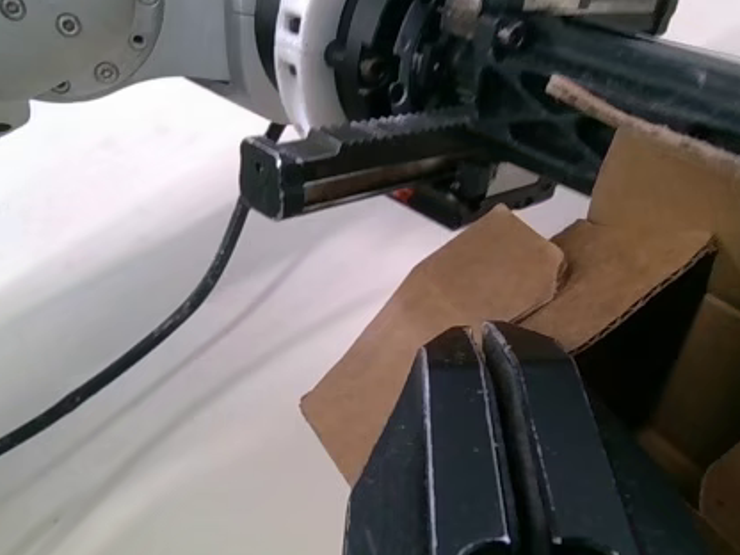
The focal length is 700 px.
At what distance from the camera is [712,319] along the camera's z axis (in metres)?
0.105

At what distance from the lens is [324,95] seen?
155 millimetres

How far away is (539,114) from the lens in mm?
128

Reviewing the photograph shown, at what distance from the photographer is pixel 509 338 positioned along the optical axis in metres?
0.086

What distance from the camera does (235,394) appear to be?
23.5 centimetres

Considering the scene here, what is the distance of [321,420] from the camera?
4.82 inches

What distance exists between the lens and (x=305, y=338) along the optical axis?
245 millimetres

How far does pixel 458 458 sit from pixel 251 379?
7.10 inches

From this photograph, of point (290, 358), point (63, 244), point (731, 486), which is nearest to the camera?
point (731, 486)

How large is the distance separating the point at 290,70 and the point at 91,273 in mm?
220

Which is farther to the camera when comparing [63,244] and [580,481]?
[63,244]

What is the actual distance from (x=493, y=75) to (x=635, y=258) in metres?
0.047

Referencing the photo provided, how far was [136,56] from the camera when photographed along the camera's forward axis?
186mm

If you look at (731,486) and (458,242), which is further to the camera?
(458,242)

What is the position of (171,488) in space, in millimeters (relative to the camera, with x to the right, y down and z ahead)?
(-60, 64, 212)

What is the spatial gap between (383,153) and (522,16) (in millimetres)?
37

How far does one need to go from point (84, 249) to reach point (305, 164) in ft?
0.898

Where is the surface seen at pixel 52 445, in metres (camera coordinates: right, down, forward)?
(-0.110, 0.059, 0.246)

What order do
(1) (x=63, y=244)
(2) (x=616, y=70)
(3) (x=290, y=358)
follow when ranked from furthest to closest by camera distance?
1. (1) (x=63, y=244)
2. (3) (x=290, y=358)
3. (2) (x=616, y=70)

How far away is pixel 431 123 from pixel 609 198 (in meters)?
0.039

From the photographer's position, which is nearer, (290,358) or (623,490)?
(623,490)

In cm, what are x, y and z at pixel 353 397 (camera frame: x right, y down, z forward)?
(-0.3, 2.1, 12.1)

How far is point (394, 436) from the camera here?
0.071m
